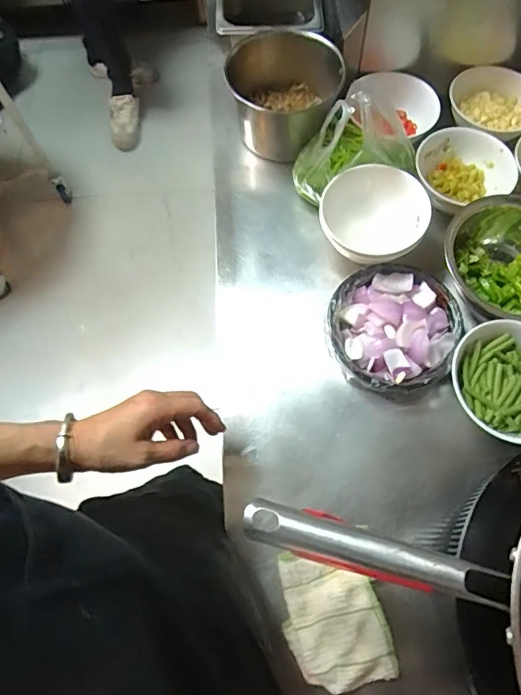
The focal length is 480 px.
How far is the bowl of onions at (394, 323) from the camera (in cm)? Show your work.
Edges: (325, 331), (463, 331)
True size ≈ 18.0 cm
Size in pixels = 463 - 325 = 138 px
Distance = focal length · true size / size in pixels = 480 · 18.0 / 138 = 62.6 cm
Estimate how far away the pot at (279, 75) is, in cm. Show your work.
Edges: (285, 30), (285, 164)
True size ≈ 21.6 cm
Size in pixels = 164 - 30 = 134 px
Distance = focal length · true size / size in pixels = 480 · 21.6 / 134 = 77.4 cm
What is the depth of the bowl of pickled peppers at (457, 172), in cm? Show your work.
Edges: (421, 183), (509, 149)
True size ≈ 14.1 cm
Size in pixels = √((509 - 421)² + (183 - 149)²) = 94 px
Distance = focal length · true size / size in pixels = 480 · 14.1 / 94 = 72.0 cm
